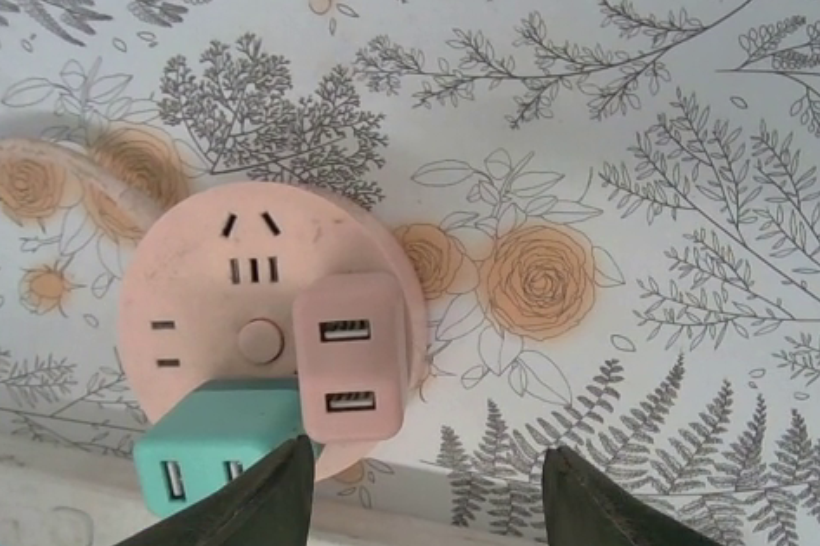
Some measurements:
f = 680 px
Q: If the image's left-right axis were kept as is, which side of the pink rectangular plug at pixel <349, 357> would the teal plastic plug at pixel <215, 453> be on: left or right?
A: left
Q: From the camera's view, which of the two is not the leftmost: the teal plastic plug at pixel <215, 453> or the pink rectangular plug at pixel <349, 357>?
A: the pink rectangular plug
